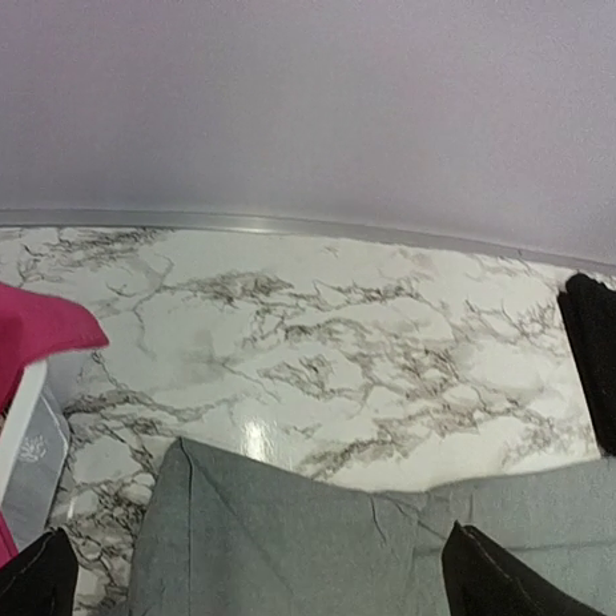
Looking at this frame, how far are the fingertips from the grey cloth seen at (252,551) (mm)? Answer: roughly 270 mm
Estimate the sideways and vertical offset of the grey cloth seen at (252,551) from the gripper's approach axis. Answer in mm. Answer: left 4 mm; down 214 mm
